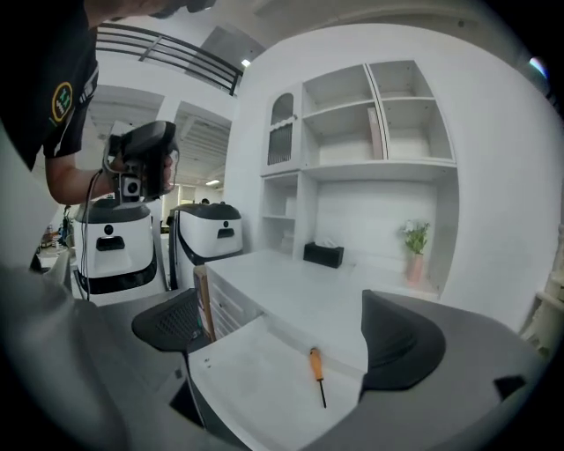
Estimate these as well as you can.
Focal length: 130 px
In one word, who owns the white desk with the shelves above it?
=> Unknown
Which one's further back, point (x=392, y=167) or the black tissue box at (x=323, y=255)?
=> black tissue box at (x=323, y=255)
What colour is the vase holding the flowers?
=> The vase is pink.
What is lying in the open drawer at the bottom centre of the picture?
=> It is a screwdriver.
